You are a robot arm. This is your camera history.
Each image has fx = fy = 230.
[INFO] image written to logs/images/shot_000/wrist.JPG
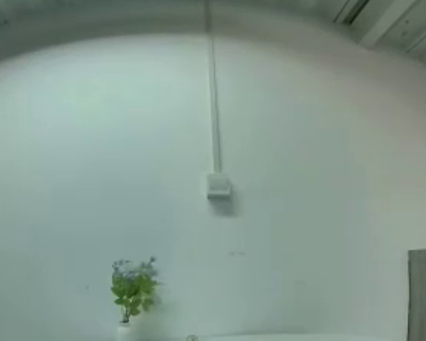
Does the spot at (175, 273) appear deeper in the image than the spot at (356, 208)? No.
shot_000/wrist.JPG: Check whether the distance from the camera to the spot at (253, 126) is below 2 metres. Yes.
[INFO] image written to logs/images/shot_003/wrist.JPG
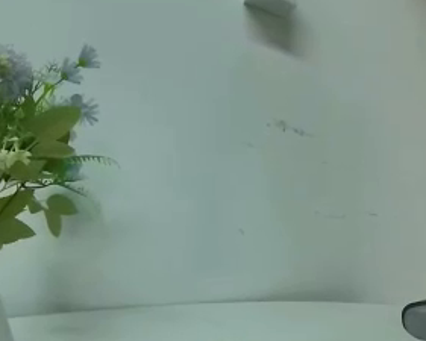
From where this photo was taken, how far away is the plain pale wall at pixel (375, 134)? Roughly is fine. 0.47 metres.
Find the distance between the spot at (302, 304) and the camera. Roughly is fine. 0.34 metres.
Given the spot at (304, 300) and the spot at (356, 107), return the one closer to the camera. The spot at (304, 300).
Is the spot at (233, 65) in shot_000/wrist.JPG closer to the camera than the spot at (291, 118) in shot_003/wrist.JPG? No.
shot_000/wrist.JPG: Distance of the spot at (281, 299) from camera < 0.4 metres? No.
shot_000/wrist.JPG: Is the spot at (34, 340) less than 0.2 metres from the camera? No.
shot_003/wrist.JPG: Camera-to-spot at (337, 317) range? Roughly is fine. 0.28 metres.
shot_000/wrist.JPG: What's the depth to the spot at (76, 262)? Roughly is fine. 0.73 metres.
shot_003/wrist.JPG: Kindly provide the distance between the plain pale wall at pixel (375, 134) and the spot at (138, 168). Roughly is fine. 0.49 metres.
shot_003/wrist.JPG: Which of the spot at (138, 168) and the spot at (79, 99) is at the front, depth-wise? The spot at (79, 99).
